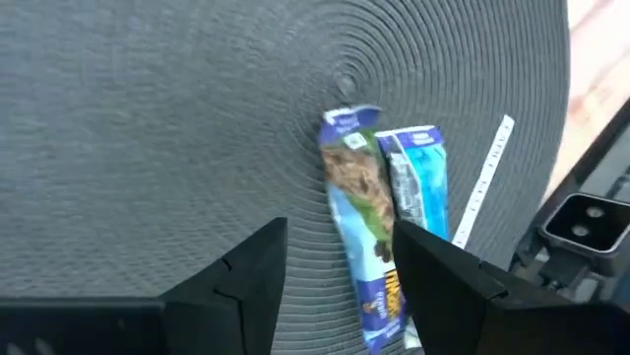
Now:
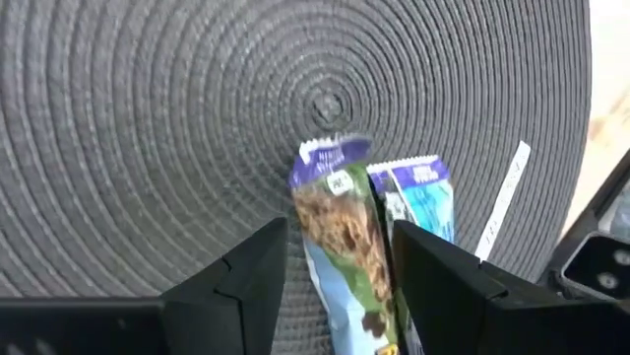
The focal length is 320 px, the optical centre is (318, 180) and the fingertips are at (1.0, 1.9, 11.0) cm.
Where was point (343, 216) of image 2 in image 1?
[358, 166]
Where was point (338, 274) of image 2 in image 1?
[354, 210]
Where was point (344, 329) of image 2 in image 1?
[358, 256]
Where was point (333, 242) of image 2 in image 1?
[351, 185]
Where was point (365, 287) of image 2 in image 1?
[376, 221]
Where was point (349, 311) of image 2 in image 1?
[363, 239]
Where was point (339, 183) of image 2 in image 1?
[355, 141]
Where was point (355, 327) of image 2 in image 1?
[368, 252]
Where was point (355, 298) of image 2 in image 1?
[368, 229]
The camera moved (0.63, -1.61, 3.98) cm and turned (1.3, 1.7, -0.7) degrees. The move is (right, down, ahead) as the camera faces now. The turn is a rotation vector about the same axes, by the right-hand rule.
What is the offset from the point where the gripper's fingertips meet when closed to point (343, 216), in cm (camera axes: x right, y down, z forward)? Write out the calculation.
In image 1: (358, 166)
Lens distortion: small
With the camera's turn undone = (358, 166) rotated by (-1.3, -1.7, 0.7) degrees = (348, 174)
Shift in y = 174 - 216 = -42 px
Pixels from centre = 174 - 180 = -6 px
Depth = (focal length * move down - pixels from centre * move ahead) / shift = (320 * (-1.61) - (-6) * 3.98) / (-42) = (-515.2 - (-23.88)) / (-42) = -491.32 / (-42) = 11.7 cm
Right of the camera = (x - centre x) * depth / focal length = (343 - 318) * 11.7 / 320 = 0.9 cm
Down from the camera = (y - centre y) * depth / focal length = (216 - 180) * 11.7 / 320 = 1.3 cm
From the fingertips = (right, down, depth) - fingertips = (0.9, 1.3, 11.7) - (1.0, 1.9, 11.0) = (-0.1, -0.6, 0.7) cm
Between the fingers? maybe
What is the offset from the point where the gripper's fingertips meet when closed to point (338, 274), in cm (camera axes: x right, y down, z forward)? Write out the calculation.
In image 1: (354, 210)
Lens distortion: small
With the camera's turn undone = (354, 210) rotated by (-1.3, -1.7, 0.7) degrees = (344, 218)
Shift in y = 218 - 274 = -56 px
Pixels from centre = 218 - 180 = 38 px
Depth = (focal length * move down - pixels from centre * move ahead) / shift = (320 * (-1.61) - 38 * 3.98) / (-56) = (-515.2 - 151.24) / (-56) = -666.44 / (-56) = 11.9 cm
Right of the camera = (x - centre x) * depth / focal length = (338 - 318) * 11.9 / 320 = 0.7 cm
Down from the camera = (y - centre y) * depth / focal length = (274 - 180) * 11.9 / 320 = 3.5 cm
From the fingertips = (right, down, depth) - fingertips = (0.7, 3.5, 11.9) - (1.0, 1.9, 11.0) = (-0.3, 1.6, 0.9) cm
Between the fingers? no
